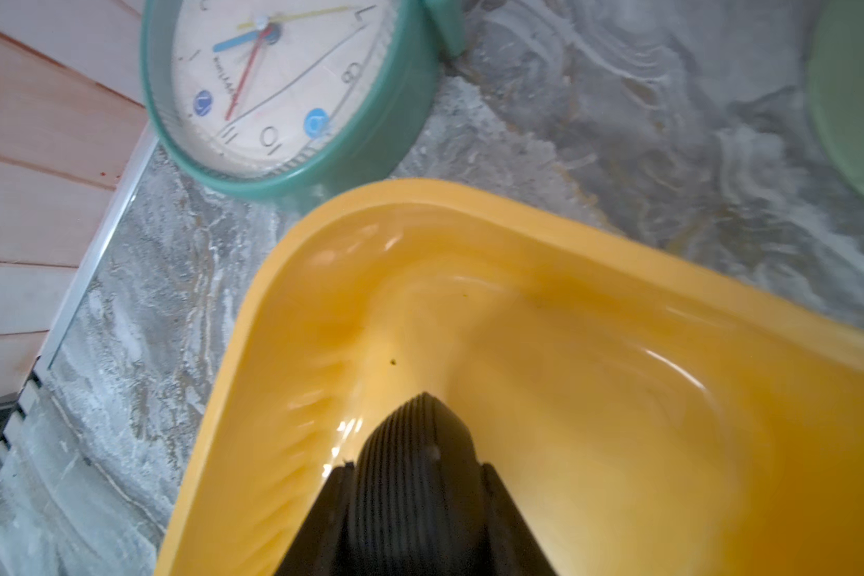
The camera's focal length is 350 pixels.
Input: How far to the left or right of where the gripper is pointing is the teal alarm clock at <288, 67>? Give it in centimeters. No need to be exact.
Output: Left: 5 centimeters
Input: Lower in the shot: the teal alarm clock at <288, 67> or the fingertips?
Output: The fingertips
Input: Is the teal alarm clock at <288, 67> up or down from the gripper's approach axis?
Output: Up
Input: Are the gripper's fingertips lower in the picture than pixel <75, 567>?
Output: No
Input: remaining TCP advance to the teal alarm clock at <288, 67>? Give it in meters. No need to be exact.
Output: 0.09 meters
